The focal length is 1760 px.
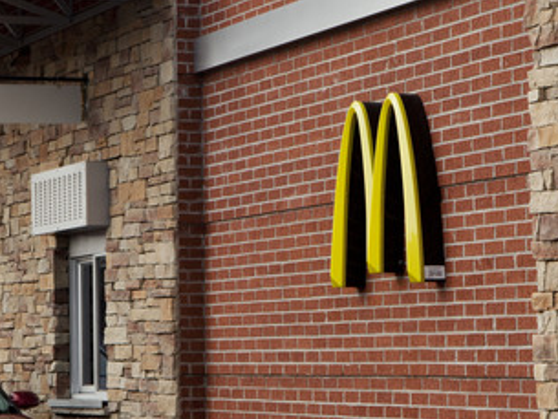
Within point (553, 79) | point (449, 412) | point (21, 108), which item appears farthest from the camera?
point (21, 108)

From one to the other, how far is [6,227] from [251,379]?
14.9 ft

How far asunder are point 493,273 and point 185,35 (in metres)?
3.93

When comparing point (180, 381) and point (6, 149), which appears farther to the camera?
point (6, 149)

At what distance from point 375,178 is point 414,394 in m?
1.22

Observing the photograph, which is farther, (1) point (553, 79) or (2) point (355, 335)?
(2) point (355, 335)

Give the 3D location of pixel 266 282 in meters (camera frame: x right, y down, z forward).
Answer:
(-0.08, 0.48, 11.47)

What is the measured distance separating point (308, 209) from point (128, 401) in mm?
2621

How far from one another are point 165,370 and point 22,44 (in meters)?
4.12

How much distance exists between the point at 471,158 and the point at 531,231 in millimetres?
698

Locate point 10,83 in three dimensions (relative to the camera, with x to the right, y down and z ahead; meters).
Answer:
(-2.25, -1.06, 14.73)

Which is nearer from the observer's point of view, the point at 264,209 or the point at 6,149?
the point at 264,209

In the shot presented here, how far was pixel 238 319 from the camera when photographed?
11836 mm

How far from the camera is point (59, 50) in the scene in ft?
47.5

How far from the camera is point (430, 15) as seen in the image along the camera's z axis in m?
9.74

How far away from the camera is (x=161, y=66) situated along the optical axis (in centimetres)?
1248

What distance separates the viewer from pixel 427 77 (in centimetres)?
974

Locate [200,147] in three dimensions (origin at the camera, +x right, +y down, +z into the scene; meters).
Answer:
(-0.55, -0.43, 12.24)

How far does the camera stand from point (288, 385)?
11225 mm

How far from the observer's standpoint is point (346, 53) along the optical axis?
10587 millimetres

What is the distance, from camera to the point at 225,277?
11991 mm

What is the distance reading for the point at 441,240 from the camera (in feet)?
31.5

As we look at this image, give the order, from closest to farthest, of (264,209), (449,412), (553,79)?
(553,79)
(449,412)
(264,209)
